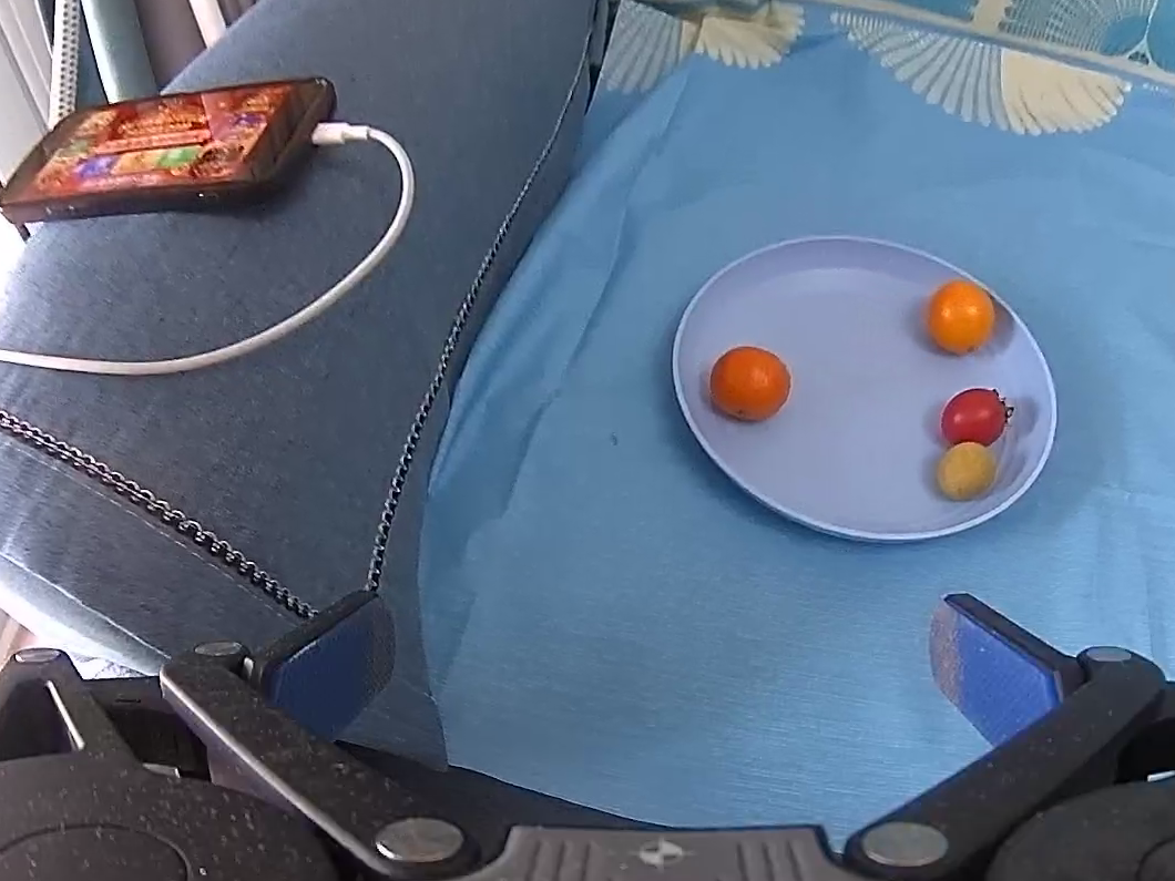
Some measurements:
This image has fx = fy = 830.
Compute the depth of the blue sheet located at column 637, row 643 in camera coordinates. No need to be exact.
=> 33 centimeters
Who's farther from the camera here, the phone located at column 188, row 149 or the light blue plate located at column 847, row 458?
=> the light blue plate
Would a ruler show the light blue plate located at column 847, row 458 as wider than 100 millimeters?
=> yes
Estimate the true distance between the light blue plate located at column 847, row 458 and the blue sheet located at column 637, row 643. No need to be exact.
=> 13 centimeters
